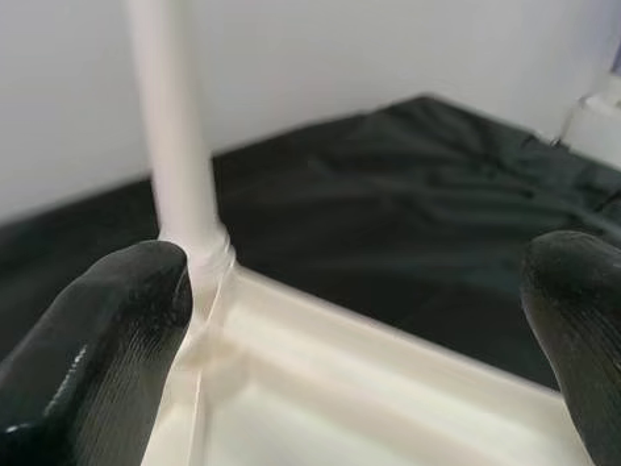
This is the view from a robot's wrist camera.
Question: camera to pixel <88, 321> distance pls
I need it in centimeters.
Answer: 6.7

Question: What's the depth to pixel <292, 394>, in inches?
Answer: 12.1

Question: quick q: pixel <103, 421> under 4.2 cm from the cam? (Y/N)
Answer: N

